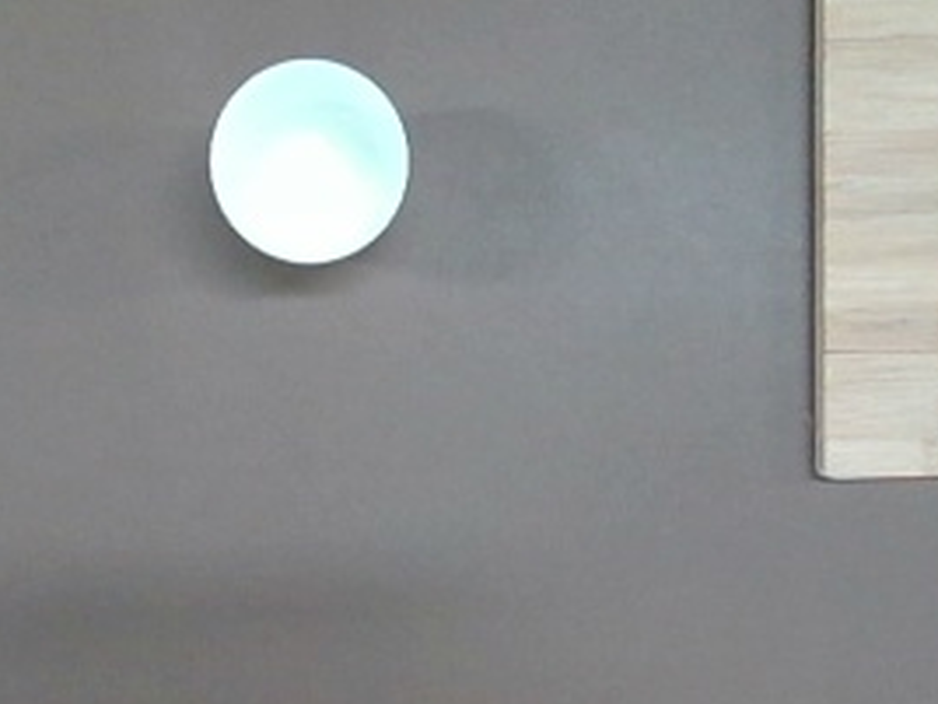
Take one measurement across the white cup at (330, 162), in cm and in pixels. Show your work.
Actual size ≈ 7.8 cm
Edges: (211, 162), (407, 162)
Size in pixels = 407 − 211 = 196 px
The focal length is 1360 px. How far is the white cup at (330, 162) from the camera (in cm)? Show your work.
Depth = focal length × actual size / size in pixels = 1360 × 7.8 / 196 = 54.1 cm
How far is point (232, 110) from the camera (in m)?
0.525
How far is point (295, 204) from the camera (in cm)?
56.9
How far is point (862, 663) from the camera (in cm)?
62.0
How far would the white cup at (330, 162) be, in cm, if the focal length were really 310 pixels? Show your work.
Depth = focal length × actual size / size in pixels = 310 × 7.8 / 196 = 12.3 cm
